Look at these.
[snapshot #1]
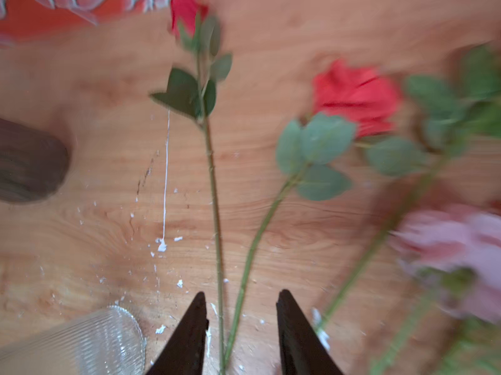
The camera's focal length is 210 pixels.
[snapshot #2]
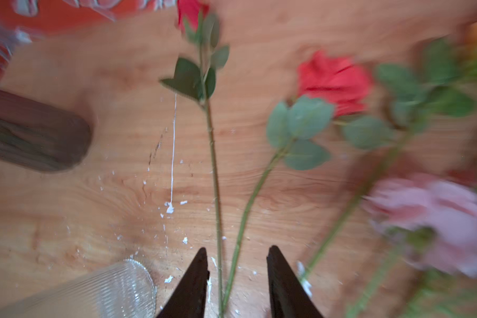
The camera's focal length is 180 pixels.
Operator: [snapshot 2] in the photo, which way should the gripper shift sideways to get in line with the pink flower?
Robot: Right
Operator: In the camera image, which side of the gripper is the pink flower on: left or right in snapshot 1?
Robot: Right
